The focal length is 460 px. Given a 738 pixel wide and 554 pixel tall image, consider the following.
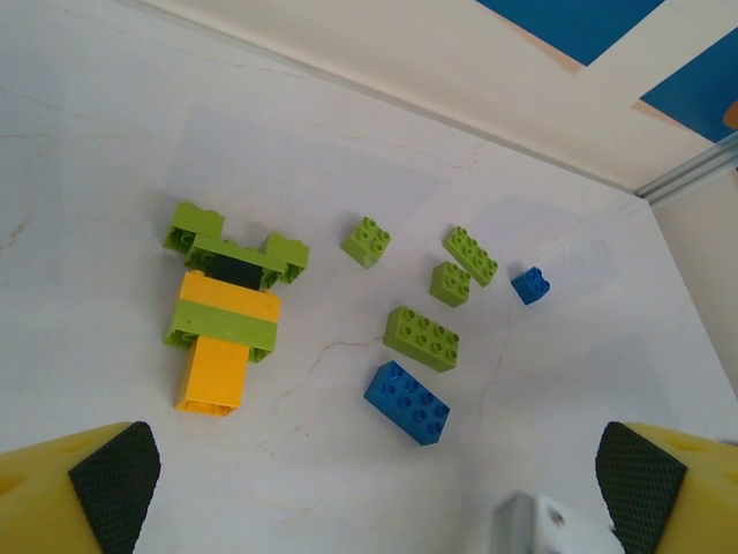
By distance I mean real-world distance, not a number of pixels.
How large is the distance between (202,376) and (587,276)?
1.703 ft

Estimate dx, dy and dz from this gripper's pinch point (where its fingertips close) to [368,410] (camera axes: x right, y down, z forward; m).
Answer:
(-0.002, 0.066, 0.249)

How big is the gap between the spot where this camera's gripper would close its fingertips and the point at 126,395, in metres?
0.223

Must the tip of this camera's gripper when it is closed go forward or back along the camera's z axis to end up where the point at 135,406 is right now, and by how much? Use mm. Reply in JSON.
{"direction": "forward", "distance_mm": 168}

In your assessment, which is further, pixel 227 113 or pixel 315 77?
pixel 315 77

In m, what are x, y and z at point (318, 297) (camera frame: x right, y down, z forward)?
(-0.040, 0.017, 0.361)

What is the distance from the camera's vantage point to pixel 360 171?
1.468ft

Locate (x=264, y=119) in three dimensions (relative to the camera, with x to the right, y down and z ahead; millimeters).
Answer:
(-95, -141, 407)

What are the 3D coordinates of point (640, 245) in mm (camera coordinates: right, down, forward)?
(442, -51, 735)

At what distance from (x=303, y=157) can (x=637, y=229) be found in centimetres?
61.0

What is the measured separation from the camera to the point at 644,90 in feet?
2.019

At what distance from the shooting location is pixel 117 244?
0.965 feet

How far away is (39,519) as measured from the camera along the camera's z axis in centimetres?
6.3

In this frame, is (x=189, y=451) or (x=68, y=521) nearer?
(x=68, y=521)

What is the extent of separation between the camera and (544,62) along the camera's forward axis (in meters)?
0.547

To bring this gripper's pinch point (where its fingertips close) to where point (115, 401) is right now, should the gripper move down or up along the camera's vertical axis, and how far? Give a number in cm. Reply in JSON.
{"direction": "down", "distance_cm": 3.6}

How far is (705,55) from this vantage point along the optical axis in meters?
0.574

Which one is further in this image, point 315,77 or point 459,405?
point 315,77

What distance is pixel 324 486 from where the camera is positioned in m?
0.301

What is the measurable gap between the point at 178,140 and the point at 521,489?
0.406m

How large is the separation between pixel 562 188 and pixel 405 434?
47.6 centimetres

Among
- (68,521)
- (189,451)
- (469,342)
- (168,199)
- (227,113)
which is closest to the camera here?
(68,521)

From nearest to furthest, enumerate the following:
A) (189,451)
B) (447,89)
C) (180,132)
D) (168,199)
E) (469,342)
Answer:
(189,451), (168,199), (180,132), (469,342), (447,89)

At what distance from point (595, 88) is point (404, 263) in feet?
1.303

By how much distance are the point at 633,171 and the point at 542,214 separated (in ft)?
1.067

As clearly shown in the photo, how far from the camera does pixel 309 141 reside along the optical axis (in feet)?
1.399

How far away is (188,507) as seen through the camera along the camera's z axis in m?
0.255
